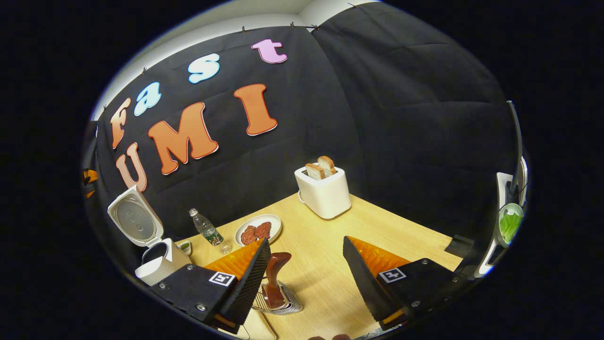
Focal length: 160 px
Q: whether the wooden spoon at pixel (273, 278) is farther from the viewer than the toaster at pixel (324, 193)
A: No
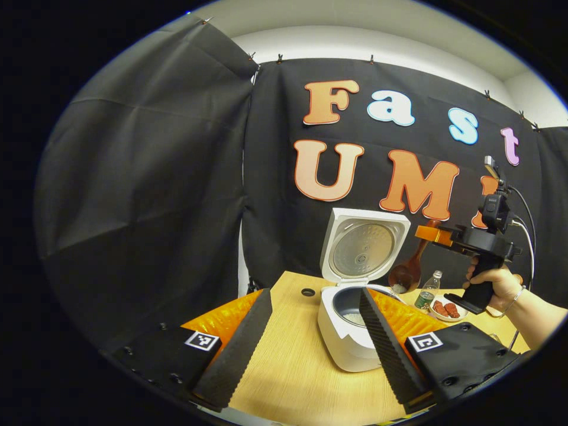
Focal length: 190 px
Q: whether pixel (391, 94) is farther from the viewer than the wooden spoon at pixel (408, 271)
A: Yes
